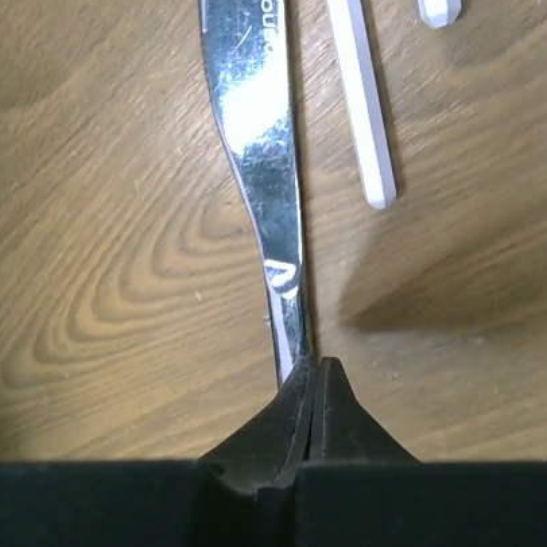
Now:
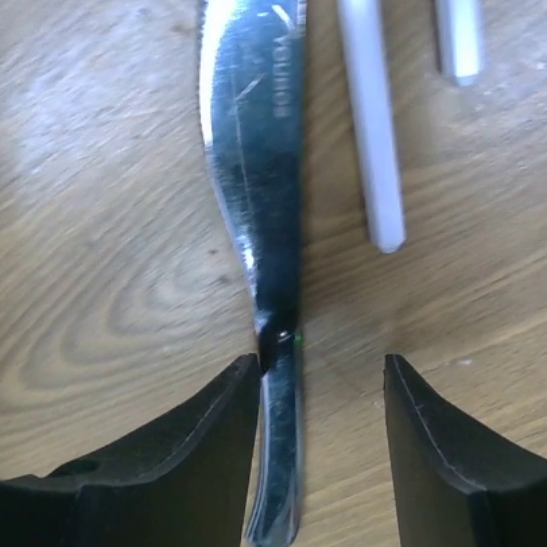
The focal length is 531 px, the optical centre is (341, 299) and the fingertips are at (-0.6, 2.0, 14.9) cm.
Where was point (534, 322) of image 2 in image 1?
out of view
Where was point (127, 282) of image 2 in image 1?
[164, 226]
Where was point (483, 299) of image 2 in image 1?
[489, 270]
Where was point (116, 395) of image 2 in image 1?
[163, 335]
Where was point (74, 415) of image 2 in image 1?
[132, 349]
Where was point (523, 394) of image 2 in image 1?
[545, 386]
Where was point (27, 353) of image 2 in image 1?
[95, 288]
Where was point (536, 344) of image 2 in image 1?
out of view
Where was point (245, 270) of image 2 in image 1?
[254, 224]
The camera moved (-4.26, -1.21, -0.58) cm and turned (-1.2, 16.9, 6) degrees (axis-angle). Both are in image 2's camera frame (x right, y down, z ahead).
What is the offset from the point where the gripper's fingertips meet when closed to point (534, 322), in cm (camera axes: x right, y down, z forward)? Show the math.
Match in image 1: out of view, so can't triangulate
Depth ≈ 14.9 cm
Right of the camera = (x − centre x) × depth / focal length = (534 − 341) × 14.9 / 531 = 5.4 cm
Down from the camera = (y − centre y) × depth / focal length = (322 − 299) × 14.9 / 531 = 0.6 cm
From the fingertips = (right, down, depth) − fingertips = (5.4, 0.6, 14.9) − (-0.6, 2.0, 14.9) = (6.0, -1.4, 0.0) cm
If I closed now, would that point be between the fingertips? no
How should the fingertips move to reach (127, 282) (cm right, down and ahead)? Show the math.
Match in image 1: (164, 226)
Lens distortion: small
Without the rotation = (164, 226) rotated by (1.2, -16.9, -6) degrees = (-45, 233)
Shift in x = -45 − 127 = -172 px
Pixels from centre = -45 − 341 = -386 px
Depth = (focal length × move right − pixels from centre × move ahead) / shift = (531 × (-4.26) − (-386) × (-0.58)) / (-172) = (-2262.06 − 223.88) / (-172) = -2485.94 / (-172) = 14.5 cm
Right of the camera = (x − centre x) × depth / focal length = (127 − 341) × 14.5 / 531 = -5.8 cm
Down from the camera = (y − centre y) × depth / focal length = (282 − 299) × 14.5 / 531 = -0.5 cm
From the fingertips = (right, down, depth) − fingertips = (-5.8, -0.5, 14.5) − (-0.6, 2.0, 14.9) = (-5.2, -2.5, -0.4) cm
If I closed now, would that point be between the fingertips? no
